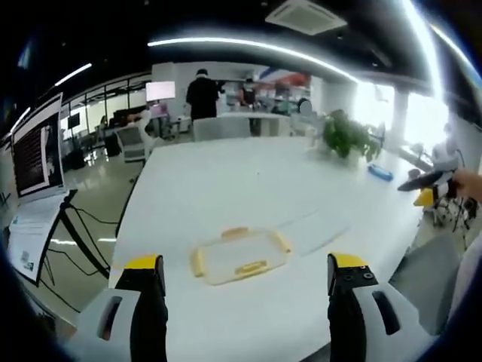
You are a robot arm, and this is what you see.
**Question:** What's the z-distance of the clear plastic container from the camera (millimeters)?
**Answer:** 313

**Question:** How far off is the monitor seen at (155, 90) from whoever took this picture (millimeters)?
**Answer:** 2150

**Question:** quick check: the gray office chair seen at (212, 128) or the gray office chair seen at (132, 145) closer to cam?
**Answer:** gray office chair seen at (212, 128)

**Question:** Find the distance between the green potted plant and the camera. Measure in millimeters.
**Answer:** 734

